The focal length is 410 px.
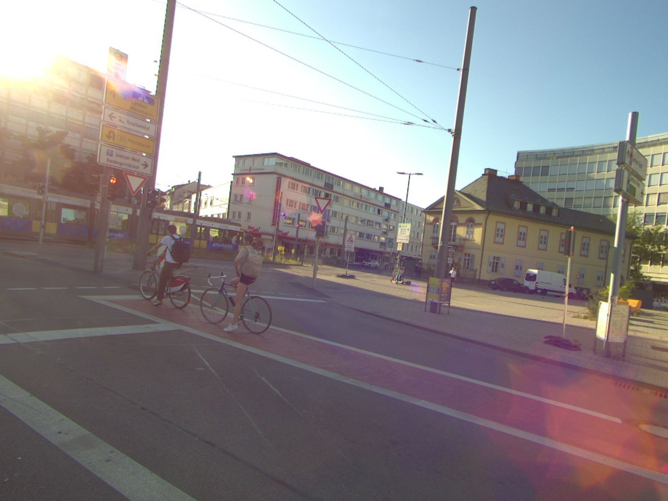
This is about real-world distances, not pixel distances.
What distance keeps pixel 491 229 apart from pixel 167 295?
4727 cm

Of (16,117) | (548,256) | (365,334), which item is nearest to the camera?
(365,334)

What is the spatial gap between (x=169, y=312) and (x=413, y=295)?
56.2 feet

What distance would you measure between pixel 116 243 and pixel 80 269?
17506mm

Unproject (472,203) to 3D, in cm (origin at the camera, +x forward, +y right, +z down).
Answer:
(5114, 1730, -564)

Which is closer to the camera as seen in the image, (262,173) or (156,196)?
(156,196)

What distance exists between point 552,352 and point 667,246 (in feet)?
208

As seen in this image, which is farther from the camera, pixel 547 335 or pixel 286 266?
pixel 286 266

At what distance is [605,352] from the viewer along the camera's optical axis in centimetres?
965

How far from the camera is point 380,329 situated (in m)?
10.2

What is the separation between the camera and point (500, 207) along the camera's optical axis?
51559mm

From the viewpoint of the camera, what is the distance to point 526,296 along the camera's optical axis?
126 ft

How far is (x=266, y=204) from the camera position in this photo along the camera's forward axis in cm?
6623

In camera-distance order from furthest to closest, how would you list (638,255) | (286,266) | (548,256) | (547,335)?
(638,255)
(548,256)
(286,266)
(547,335)

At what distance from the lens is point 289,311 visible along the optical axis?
11.3 meters

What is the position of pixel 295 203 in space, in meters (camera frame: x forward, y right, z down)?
(70.45, -6.41, -7.62)

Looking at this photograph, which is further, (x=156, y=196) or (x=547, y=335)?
(x=156, y=196)

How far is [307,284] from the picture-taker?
21574mm

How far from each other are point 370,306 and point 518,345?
235 inches

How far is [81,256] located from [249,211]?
49.8 m

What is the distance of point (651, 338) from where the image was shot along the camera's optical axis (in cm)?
1386

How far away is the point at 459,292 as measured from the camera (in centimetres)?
3167

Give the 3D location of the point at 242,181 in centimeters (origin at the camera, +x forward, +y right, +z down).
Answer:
(7102, -1552, -1128)
